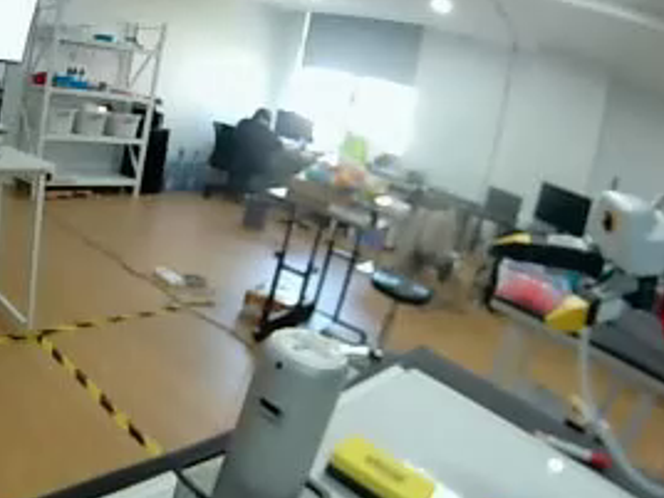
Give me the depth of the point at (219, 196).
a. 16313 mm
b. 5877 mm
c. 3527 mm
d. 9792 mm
b. 5877 mm
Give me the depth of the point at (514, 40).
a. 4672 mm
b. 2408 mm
a. 4672 mm
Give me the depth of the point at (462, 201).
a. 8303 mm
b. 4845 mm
b. 4845 mm
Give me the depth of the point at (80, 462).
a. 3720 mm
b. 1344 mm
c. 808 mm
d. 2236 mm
b. 1344 mm
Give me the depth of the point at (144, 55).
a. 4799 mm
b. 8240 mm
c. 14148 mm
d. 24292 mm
a. 4799 mm
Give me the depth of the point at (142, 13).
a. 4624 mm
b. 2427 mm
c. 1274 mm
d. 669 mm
a. 4624 mm
